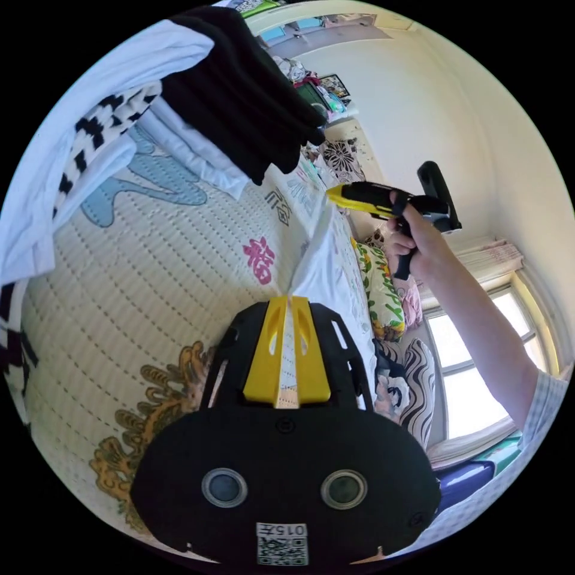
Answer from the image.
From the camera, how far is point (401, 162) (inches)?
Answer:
Roughly 50.0 inches
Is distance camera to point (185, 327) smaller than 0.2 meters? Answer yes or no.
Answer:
Yes
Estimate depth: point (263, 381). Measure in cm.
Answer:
Roughly 6.5 centimeters
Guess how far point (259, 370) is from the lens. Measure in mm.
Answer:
Roughly 70 millimeters
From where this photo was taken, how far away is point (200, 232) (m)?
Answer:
Roughly 0.124 meters
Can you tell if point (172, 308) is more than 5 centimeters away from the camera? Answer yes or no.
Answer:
Yes
